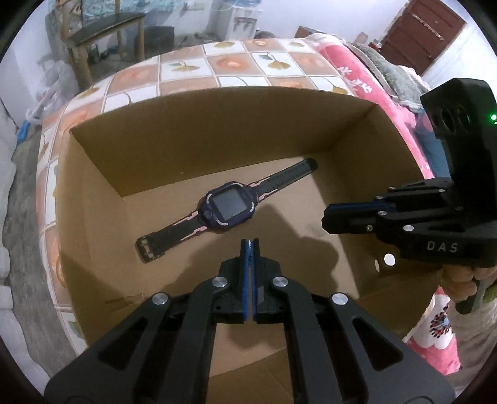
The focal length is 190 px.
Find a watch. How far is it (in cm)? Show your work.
Location: (228, 205)
Opposite edges: (218, 187), (236, 225)
Apparent size = √((236 − 218)² + (225 − 187)²) = 42 px
True size ≈ 4.1 cm
Depth = focal length × true size / apparent size = 190 × 4.1 / 42 = 18.5 cm
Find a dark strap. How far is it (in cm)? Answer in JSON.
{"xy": [270, 185], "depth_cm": 21.7}
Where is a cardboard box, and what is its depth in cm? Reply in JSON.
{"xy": [137, 167], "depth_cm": 15.1}
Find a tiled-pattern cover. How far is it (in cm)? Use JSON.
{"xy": [256, 62], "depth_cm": 32.7}
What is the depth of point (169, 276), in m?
0.161
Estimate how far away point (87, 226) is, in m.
0.086
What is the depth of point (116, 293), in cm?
9.5
